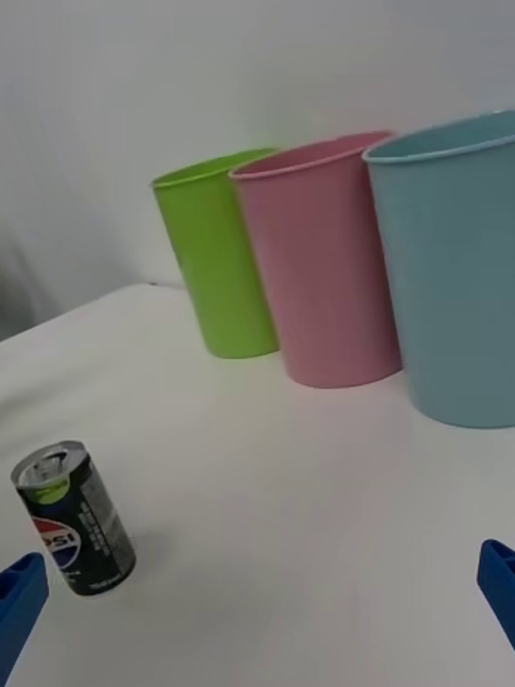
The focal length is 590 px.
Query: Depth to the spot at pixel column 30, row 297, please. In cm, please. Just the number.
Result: 188.2
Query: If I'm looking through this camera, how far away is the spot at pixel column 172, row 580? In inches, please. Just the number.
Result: 15.6
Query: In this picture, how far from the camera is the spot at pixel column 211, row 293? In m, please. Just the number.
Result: 0.701
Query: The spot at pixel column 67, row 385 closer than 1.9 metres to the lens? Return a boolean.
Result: True
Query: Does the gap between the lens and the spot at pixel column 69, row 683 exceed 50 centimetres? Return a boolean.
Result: False
